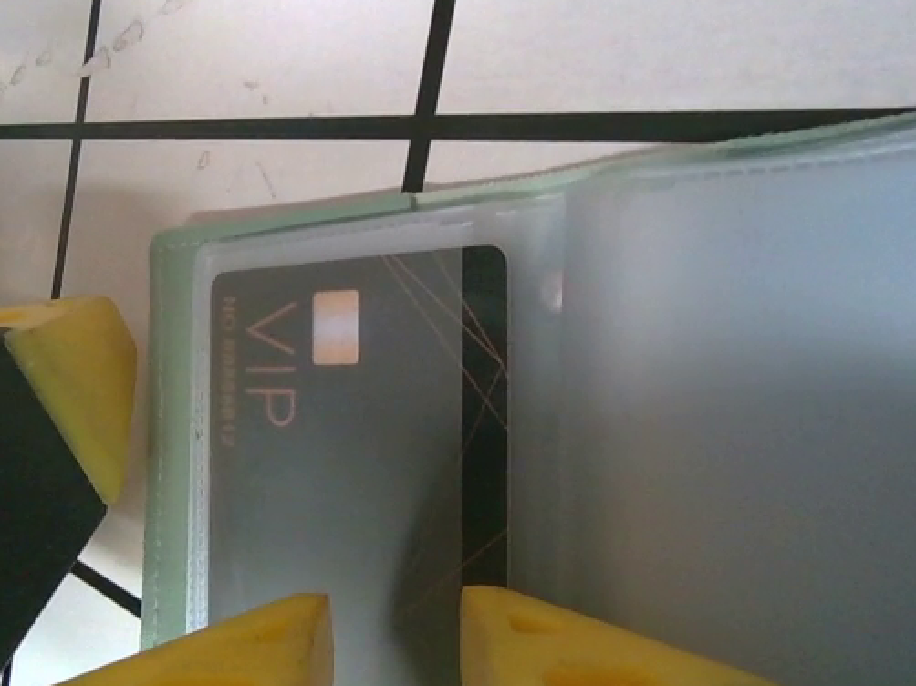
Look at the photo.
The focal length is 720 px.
**Question:** distance from fingertips to the black credit card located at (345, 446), in meters?
**Answer:** 0.031 m

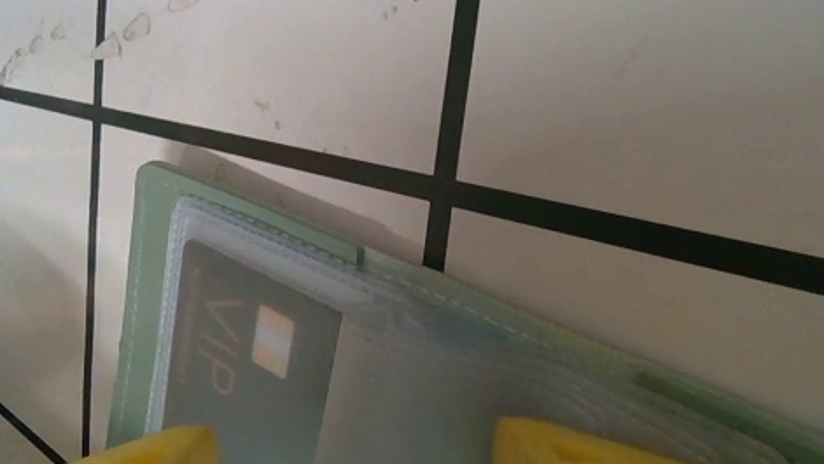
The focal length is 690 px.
**Question:** distance from fingertips to the card holder located at (140, 302), in meters?
**Answer:** 0.070 m

